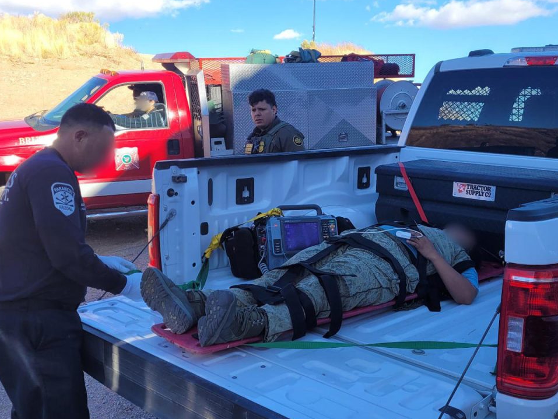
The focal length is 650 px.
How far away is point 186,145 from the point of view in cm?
874

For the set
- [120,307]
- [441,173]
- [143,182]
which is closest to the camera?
[120,307]

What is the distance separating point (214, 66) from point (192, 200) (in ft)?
25.9

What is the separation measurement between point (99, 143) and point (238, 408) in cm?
118

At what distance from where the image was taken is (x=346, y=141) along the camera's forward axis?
1006 cm

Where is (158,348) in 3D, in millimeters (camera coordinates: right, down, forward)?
(-532, 615, 2887)

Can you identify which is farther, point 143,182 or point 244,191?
point 143,182

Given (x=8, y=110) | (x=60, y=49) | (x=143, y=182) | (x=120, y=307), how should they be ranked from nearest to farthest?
(x=120, y=307) → (x=143, y=182) → (x=8, y=110) → (x=60, y=49)

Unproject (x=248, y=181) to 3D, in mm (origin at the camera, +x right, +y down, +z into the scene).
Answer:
(-177, -162, 3894)

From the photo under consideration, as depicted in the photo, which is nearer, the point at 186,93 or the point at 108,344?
the point at 108,344

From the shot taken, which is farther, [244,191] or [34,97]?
[34,97]

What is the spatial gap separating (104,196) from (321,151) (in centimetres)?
480

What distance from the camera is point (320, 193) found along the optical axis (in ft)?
14.2

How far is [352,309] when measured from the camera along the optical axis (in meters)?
3.31

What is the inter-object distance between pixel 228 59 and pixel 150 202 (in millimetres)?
8634

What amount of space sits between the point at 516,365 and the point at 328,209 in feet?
7.76

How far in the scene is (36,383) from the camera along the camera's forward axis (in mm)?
2560

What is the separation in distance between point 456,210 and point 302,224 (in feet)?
3.33

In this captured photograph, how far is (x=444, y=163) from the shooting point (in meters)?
4.40

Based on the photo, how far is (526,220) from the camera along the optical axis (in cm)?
200

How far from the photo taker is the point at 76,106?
8.80 feet

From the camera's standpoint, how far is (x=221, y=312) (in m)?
2.78

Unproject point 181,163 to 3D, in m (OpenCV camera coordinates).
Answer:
(-0.51, -0.24, 3.46)
